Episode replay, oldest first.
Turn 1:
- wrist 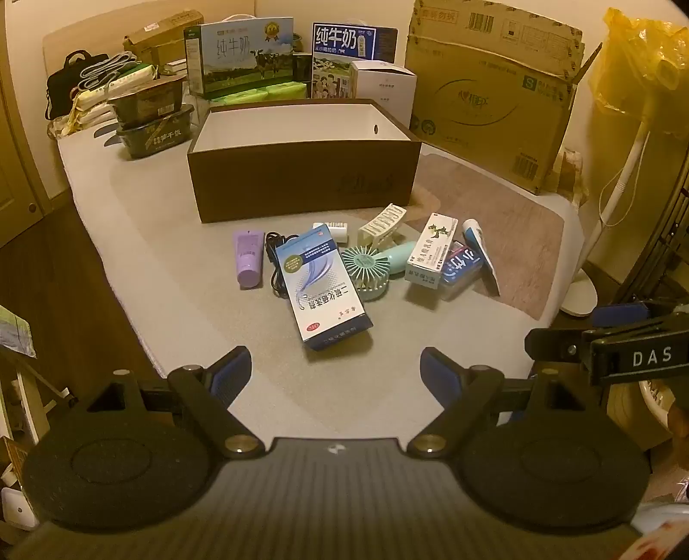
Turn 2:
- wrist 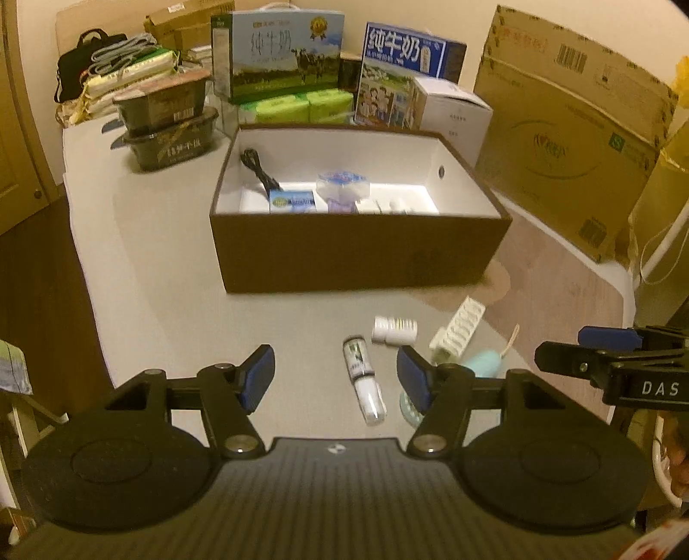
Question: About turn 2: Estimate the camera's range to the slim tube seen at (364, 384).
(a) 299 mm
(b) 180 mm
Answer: (a)

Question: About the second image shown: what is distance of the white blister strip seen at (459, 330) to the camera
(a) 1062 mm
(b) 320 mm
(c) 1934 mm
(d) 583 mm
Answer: (b)

